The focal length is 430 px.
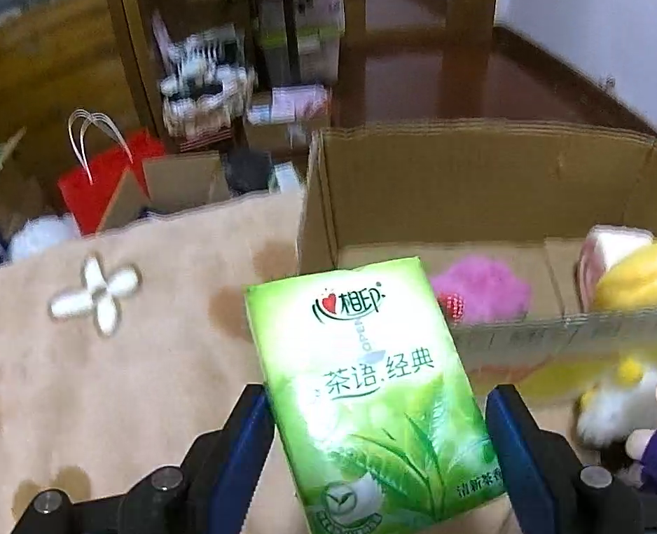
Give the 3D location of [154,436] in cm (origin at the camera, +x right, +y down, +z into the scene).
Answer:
(-11.8, 11.0, 25.6)

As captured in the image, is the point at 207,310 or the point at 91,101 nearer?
the point at 207,310

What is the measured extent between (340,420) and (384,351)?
22 mm

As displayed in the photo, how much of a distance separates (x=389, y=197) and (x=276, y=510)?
21.7 cm

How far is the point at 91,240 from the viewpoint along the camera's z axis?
1.270 feet

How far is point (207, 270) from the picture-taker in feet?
1.130

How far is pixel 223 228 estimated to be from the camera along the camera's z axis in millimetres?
375

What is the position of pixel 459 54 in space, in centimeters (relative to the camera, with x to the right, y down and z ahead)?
(57.6, -98.7, 175.4)

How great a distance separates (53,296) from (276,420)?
1.134 feet

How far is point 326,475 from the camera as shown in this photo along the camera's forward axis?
0.314ft

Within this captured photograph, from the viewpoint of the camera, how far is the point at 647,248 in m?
0.172

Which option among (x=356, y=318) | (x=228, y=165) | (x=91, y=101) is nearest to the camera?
(x=356, y=318)

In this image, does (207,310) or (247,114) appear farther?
(247,114)

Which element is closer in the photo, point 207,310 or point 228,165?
point 207,310

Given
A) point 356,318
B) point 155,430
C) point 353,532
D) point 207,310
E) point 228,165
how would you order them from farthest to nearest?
point 228,165 → point 207,310 → point 155,430 → point 356,318 → point 353,532

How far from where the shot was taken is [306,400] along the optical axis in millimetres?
104

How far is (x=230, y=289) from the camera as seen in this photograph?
0.329 metres

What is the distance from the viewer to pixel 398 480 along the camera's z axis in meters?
0.096

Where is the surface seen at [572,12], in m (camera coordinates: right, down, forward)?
(0.935, -1.041, 1.306)

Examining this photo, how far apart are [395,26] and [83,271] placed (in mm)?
1890

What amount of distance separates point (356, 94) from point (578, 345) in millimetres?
1473

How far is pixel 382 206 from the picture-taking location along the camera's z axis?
12.03 inches

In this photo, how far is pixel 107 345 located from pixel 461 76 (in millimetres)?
1688
